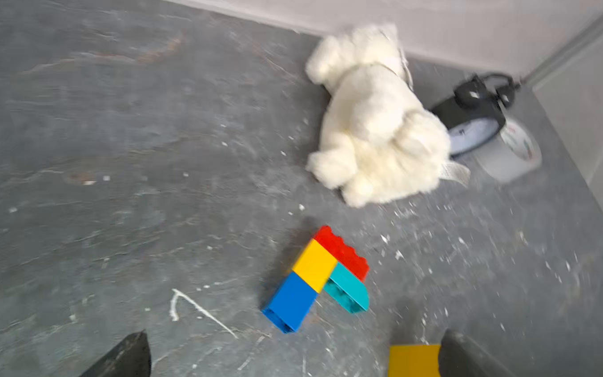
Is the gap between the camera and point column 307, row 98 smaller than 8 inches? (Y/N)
N.
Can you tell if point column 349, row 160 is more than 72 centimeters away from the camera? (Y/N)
N.
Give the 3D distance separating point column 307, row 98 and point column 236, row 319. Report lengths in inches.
Roughly 11.4 inches in a straight line.
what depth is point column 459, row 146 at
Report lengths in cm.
The camera is 45.1 centimeters from point column 459, row 146.
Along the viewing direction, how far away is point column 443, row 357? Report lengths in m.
I'd say 0.097 meters.
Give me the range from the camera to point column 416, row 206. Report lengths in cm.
41.6 centimeters.
